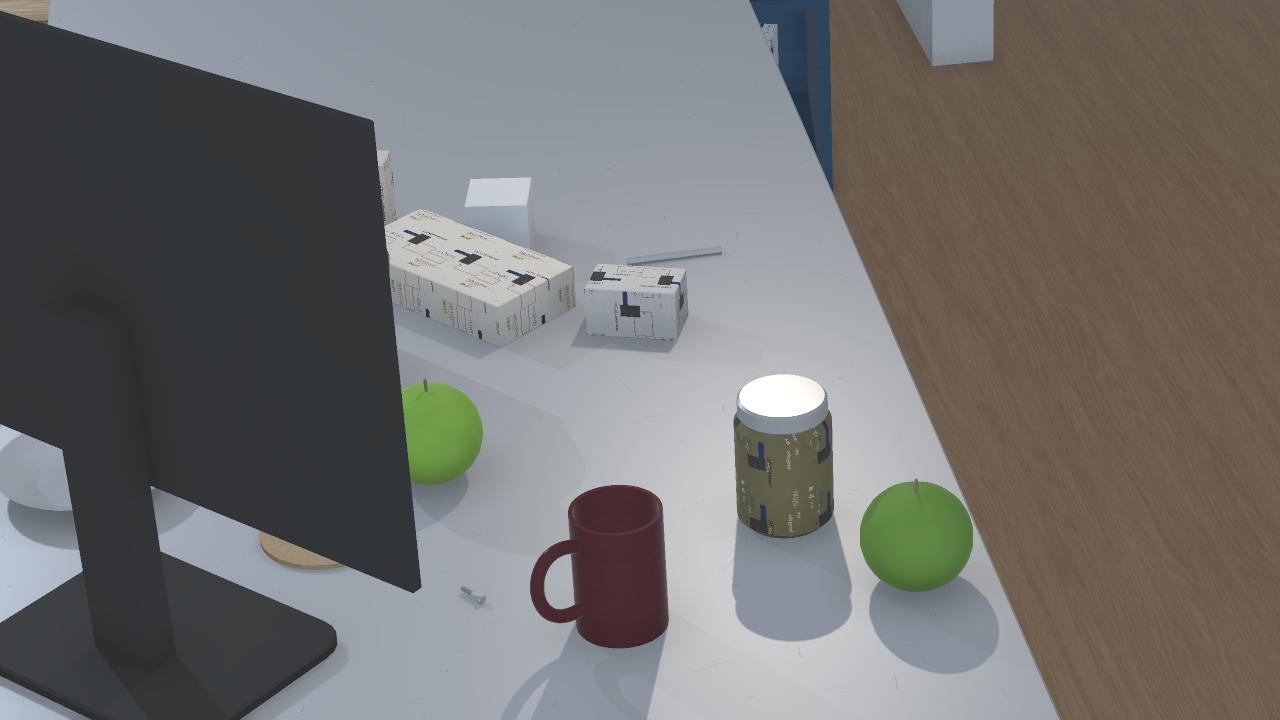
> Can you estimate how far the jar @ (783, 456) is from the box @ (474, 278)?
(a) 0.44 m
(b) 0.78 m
(a) 0.44 m
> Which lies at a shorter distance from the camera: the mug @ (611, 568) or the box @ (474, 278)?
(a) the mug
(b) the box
(a) the mug
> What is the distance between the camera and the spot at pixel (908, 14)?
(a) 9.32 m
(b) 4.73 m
(b) 4.73 m
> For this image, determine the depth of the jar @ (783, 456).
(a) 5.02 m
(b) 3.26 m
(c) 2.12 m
(c) 2.12 m
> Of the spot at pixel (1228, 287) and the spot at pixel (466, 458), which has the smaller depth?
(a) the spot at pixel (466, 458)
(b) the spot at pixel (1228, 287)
(a) the spot at pixel (466, 458)
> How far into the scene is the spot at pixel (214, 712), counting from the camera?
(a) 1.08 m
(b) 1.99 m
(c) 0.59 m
(b) 1.99 m
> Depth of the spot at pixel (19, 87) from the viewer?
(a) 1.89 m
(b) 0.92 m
(a) 1.89 m
